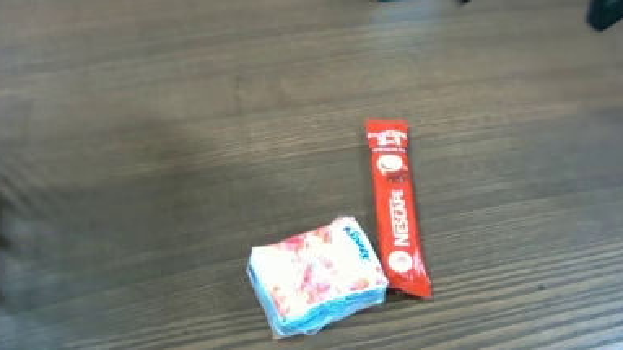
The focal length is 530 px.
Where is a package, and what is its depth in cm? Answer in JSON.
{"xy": [314, 274], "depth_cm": 30.4}
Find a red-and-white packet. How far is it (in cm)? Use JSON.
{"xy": [387, 131], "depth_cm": 40.7}
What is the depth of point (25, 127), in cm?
39.8
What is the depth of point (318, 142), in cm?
40.9
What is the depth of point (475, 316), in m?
0.33
